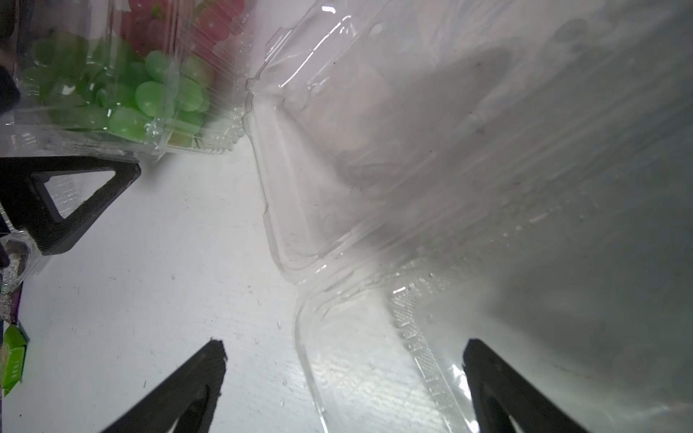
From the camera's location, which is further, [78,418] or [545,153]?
[78,418]

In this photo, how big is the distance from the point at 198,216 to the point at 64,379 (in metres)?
0.317

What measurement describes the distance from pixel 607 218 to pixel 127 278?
1.170 feet

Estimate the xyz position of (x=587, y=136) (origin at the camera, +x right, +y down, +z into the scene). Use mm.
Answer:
(98, -29, 98)

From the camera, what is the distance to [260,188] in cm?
17.0

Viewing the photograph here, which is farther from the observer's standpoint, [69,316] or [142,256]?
[69,316]

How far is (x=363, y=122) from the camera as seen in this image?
0.138m

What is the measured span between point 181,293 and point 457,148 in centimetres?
23.1

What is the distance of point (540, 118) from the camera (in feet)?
0.342

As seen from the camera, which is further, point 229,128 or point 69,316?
point 69,316

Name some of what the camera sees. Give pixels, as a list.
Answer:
- empty clear box [337, 150]

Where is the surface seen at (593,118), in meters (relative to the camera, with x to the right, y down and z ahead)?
(0.100, -0.036, 0.097)

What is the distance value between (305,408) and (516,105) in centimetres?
19.4

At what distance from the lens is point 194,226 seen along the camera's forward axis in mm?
199

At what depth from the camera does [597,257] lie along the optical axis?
96mm

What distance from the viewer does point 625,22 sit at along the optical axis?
94mm

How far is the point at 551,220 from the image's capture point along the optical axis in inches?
4.03

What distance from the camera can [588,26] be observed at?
0.322 feet
